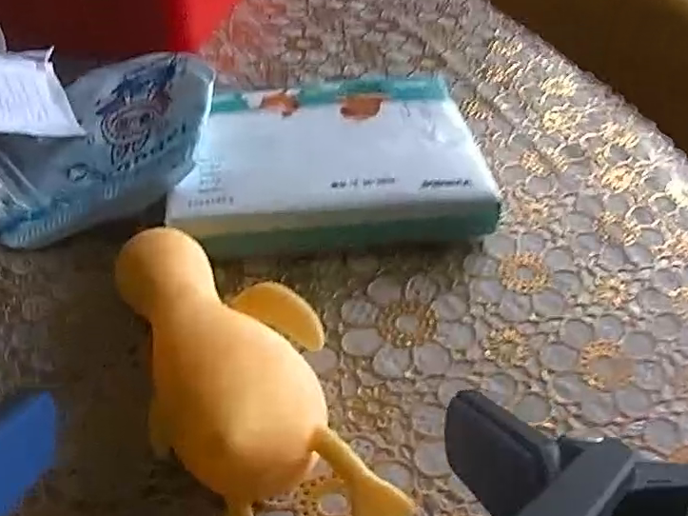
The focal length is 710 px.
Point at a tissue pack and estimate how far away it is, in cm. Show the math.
Pixel: (336, 165)
Endpoints: (187, 174), (483, 157)
Span in pixels = sqrt((483 - 187)**2 + (174 - 157)**2) = 296 px
Actual span ~ 10.8 cm
Depth = focal length * actual span / span in pixels = 710 * 10.8 / 296 = 25.9 cm
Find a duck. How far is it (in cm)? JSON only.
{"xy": [231, 374], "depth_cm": 17.3}
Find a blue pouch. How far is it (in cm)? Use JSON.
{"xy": [117, 155], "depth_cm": 26.9}
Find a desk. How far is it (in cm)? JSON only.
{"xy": [602, 288], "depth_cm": 23.4}
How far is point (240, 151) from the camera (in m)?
0.257
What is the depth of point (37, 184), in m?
0.266
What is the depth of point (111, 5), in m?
0.324
